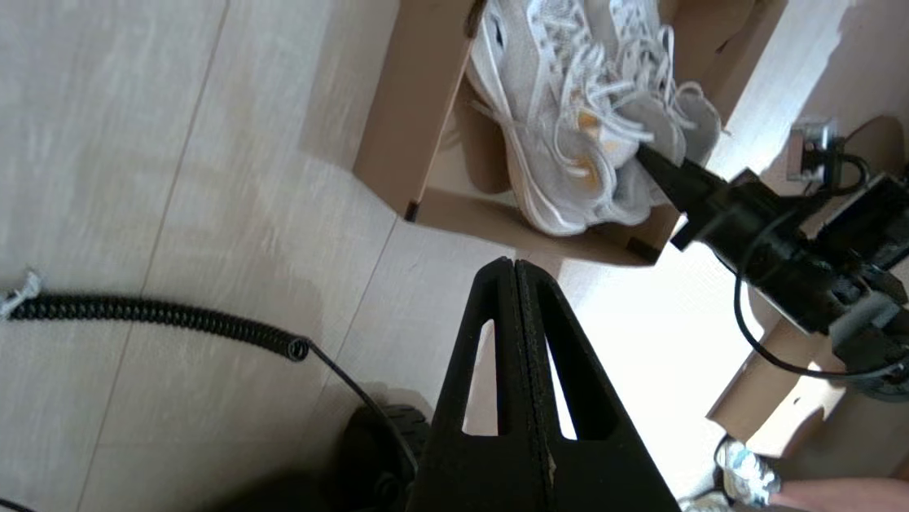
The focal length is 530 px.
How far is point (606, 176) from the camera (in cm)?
45.8
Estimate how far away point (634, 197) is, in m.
0.491
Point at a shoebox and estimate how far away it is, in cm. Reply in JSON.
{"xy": [432, 152], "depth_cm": 38.6}
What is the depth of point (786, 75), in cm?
73.5
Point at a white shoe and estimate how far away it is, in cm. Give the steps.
Pixel: (537, 70)
Opposite edges: (503, 129), (618, 83)
Apparent span = √((618 − 503)² + (129 − 83)²) = 124 px
Physical span ≈ 10.8 cm
Depth = focal length × physical span / apparent span = 530 × 10.8 / 124 = 46.2 cm
